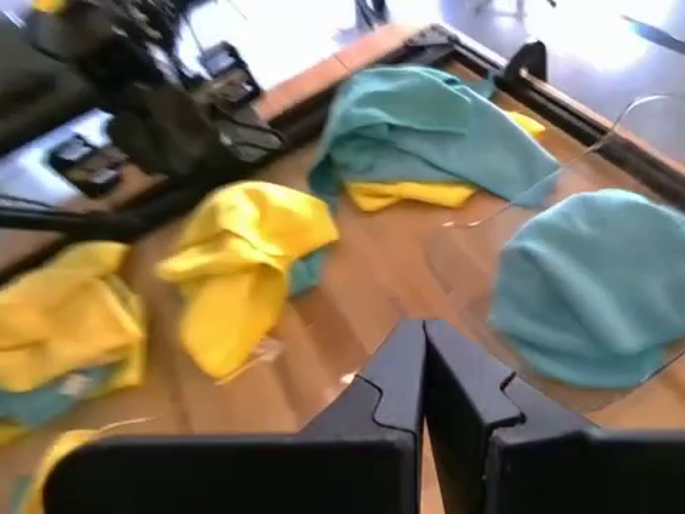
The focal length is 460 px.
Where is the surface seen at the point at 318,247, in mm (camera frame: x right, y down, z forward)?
(-25, -10, 520)

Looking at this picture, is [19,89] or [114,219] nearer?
[114,219]

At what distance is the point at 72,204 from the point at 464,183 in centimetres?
54.6

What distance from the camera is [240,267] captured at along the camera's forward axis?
0.450 metres

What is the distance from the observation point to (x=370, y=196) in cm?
53.0

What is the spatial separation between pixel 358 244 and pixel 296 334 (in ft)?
0.392

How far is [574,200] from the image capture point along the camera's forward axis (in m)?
0.369

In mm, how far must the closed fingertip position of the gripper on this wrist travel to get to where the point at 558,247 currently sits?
291

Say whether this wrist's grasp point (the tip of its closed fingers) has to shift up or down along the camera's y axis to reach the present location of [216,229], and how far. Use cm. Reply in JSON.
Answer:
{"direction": "up", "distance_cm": 4.7}

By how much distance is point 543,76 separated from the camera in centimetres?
57.4

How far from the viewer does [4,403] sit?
1.578ft

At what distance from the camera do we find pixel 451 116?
49.6 centimetres

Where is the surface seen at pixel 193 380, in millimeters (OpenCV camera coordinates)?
(-147, 123, 475)

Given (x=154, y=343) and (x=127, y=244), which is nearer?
(x=154, y=343)

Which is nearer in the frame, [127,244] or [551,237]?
[551,237]

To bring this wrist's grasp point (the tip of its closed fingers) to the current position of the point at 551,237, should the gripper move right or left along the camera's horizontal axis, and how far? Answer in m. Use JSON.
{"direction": "right", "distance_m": 0.148}

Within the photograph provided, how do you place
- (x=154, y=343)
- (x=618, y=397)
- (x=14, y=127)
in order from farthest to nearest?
1. (x=14, y=127)
2. (x=154, y=343)
3. (x=618, y=397)

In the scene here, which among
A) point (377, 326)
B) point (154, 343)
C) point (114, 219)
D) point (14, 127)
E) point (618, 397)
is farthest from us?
point (14, 127)

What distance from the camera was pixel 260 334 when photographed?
0.475 m

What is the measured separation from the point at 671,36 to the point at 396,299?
2.100 metres

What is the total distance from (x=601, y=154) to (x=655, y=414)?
0.914 feet

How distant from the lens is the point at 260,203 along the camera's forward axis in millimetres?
504

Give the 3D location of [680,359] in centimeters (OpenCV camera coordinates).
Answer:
(26.3, 8.0, 33.7)

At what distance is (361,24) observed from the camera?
254.8cm

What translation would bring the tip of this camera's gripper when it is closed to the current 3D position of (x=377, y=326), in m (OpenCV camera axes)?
(0.014, 0.048, 0.336)

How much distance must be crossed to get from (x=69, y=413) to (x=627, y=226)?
55.8 centimetres

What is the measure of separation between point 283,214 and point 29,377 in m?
0.288
